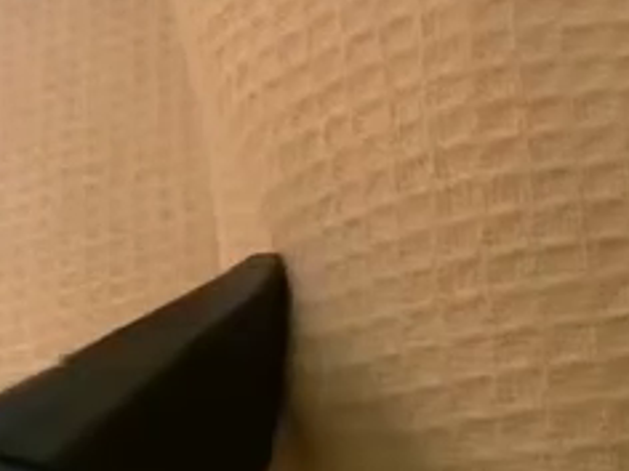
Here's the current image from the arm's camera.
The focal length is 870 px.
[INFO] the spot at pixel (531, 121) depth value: 8.7cm.
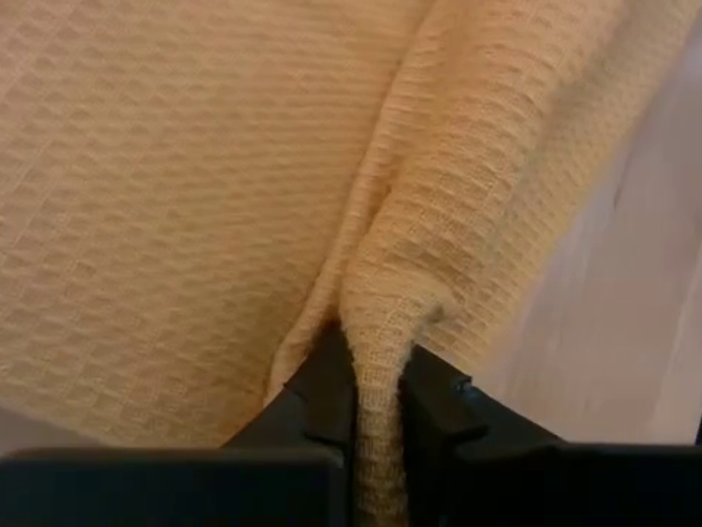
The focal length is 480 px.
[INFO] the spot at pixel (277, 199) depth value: 10.2cm.
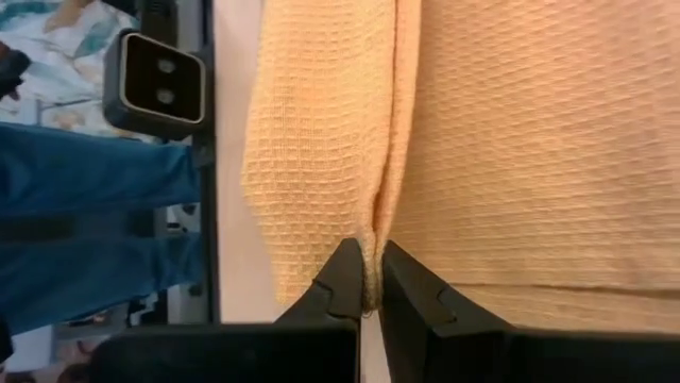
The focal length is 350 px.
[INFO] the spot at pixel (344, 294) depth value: 6.9cm.
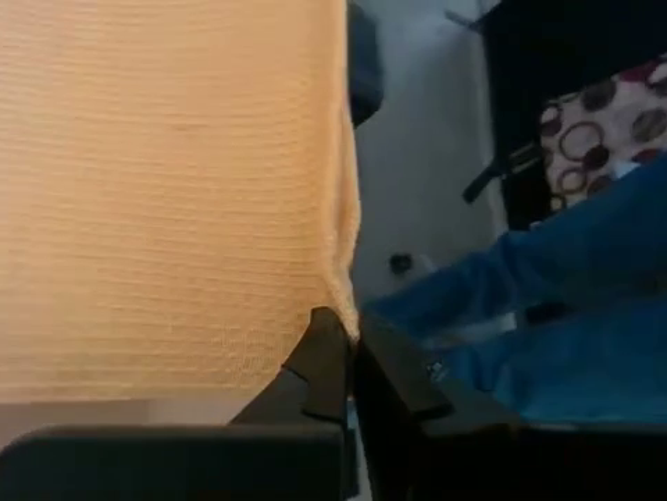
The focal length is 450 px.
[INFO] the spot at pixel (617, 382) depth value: 64.4cm.
